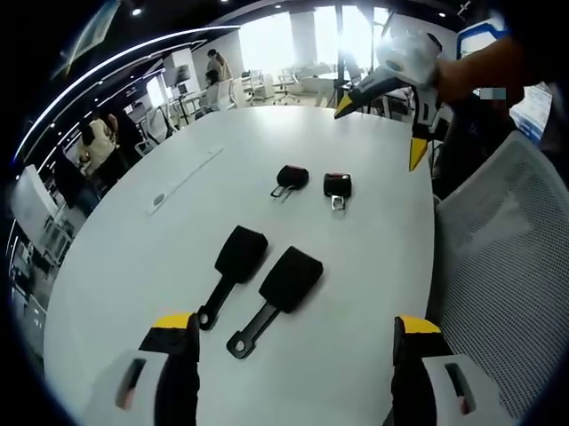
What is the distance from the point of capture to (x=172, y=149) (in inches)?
23.47

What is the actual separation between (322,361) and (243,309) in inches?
4.60

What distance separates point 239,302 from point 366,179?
314mm

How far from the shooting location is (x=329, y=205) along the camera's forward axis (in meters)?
0.311

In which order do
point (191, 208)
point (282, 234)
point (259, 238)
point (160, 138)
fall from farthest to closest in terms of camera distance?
1. point (160, 138)
2. point (191, 208)
3. point (282, 234)
4. point (259, 238)

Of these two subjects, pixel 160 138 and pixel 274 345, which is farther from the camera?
pixel 160 138

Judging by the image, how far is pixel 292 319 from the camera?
20.4 cm

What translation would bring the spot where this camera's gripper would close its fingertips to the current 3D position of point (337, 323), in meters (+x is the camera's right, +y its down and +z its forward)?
(0.049, 0.056, 0.080)

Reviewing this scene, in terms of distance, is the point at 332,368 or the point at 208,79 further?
the point at 208,79

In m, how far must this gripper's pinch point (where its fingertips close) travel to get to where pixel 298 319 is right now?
0.103

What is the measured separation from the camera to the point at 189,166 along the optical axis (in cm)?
46.7

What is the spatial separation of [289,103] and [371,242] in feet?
10.533

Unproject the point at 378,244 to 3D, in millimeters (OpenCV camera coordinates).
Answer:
(126, 27, 255)

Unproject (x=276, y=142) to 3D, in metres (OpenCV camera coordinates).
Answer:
(-0.042, -0.229, 0.478)

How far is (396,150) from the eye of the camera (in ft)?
1.360

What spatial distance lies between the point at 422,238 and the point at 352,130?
39.3 cm

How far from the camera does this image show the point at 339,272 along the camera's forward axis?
0.237 metres

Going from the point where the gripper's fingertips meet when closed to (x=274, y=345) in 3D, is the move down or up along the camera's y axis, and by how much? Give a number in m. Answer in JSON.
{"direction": "down", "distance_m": 0.081}

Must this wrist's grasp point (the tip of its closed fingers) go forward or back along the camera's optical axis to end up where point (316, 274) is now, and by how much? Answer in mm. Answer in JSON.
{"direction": "forward", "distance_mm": 98}

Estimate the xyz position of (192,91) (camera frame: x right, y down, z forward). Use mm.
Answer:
(-1666, -2239, 2209)

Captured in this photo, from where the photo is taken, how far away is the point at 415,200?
11.84 inches

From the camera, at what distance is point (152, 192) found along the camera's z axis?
0.421 m

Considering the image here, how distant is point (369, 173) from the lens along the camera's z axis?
0.358 m

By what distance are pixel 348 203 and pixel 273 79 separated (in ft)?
12.708

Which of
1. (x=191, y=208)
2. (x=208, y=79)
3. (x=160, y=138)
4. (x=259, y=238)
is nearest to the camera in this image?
(x=259, y=238)

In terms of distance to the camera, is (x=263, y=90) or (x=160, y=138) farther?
(x=263, y=90)

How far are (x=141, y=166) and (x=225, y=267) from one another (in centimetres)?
71.4
